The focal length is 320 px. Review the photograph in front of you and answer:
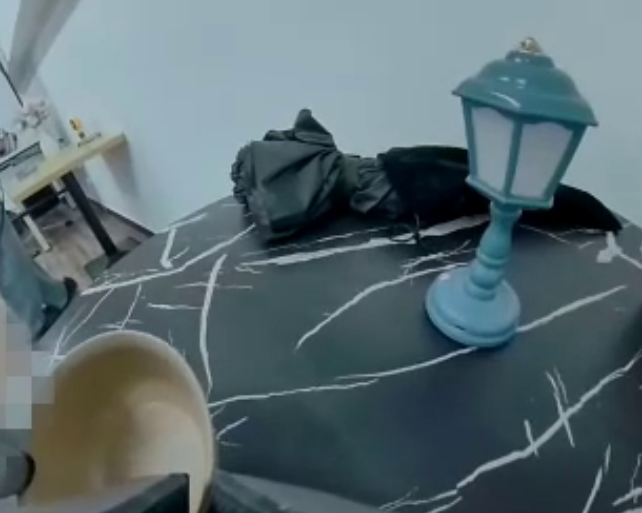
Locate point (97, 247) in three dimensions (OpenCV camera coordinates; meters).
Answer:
(-1.555, -0.129, 1.901)

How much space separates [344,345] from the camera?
247mm

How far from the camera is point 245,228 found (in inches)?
15.87

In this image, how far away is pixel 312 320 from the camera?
0.269 meters

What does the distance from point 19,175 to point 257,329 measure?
2793mm

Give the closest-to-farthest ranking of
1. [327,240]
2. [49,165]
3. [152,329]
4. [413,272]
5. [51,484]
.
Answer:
[51,484], [152,329], [413,272], [327,240], [49,165]

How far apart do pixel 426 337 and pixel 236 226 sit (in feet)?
0.873

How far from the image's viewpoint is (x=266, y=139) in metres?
0.431

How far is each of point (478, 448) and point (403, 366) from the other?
0.075 metres

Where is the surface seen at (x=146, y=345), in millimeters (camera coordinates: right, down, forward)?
(-78, 40, 125)

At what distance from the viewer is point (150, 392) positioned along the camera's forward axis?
131 mm

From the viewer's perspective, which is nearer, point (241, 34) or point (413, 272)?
point (413, 272)

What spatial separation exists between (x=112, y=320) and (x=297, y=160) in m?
0.275

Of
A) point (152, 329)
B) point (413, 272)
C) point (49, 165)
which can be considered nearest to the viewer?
point (152, 329)

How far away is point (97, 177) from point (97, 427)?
2.376m

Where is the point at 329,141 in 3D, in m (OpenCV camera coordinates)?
(0.014, -0.140, 0.403)

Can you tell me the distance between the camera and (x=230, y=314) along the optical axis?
11.03 inches

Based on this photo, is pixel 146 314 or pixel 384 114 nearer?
pixel 146 314

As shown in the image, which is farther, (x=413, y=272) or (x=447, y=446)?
(x=413, y=272)

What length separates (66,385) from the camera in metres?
0.114

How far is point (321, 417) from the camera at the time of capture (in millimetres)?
198

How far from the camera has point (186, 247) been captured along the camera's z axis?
38.3 cm

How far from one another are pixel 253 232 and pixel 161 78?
2.778 ft
